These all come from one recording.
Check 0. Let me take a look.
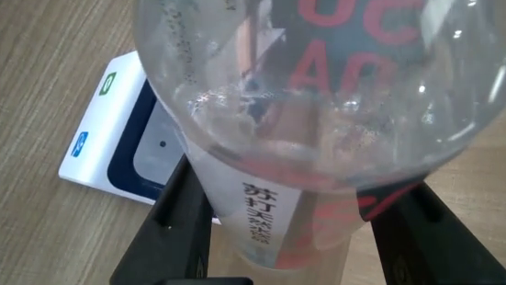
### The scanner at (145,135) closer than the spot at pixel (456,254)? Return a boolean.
False

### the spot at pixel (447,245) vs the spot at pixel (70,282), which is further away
spot at pixel (70,282)

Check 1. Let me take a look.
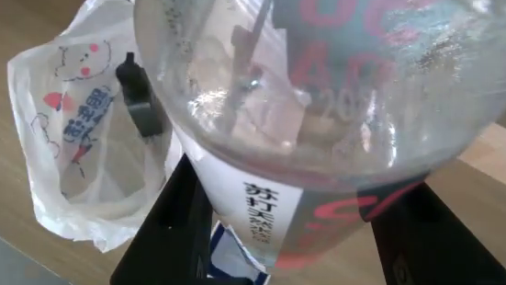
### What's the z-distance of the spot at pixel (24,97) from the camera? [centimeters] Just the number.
44.1

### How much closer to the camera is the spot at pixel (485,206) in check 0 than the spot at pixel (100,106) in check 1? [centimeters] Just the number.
16.8

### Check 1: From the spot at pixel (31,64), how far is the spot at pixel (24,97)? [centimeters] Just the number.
5.1

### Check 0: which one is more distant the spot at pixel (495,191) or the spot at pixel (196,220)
spot at pixel (495,191)

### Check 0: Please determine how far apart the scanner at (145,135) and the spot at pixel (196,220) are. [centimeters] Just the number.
14.2

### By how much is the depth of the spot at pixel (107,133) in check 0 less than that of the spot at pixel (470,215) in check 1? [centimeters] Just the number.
34.1

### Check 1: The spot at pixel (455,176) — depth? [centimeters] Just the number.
56.8

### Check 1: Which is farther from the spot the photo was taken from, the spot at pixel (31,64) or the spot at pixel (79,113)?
spot at pixel (79,113)

